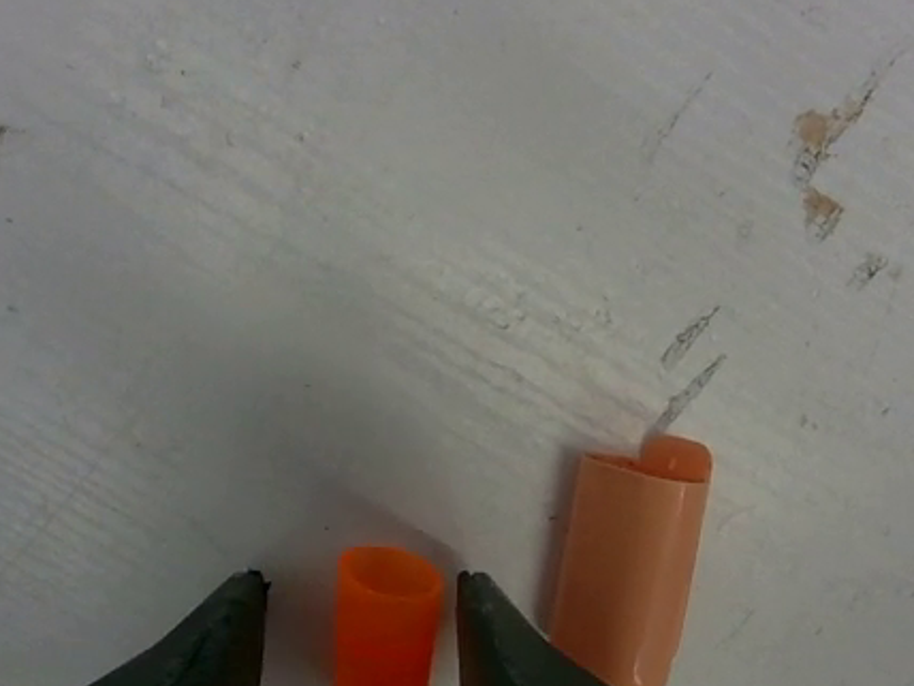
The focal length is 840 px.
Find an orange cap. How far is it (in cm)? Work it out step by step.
Pixel: (389, 593)
Endpoints: (335, 655), (431, 663)
Span in the image = sqrt((431 - 335)**2 + (663 - 655)**2) = 96 px
Actual span ~ 1.6 cm
Depth = focal length * actual span / span in the image = 840 * 1.6 / 96 = 14.0 cm
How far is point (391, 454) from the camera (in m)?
0.149
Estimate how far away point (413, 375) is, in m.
0.147
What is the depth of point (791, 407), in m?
0.155
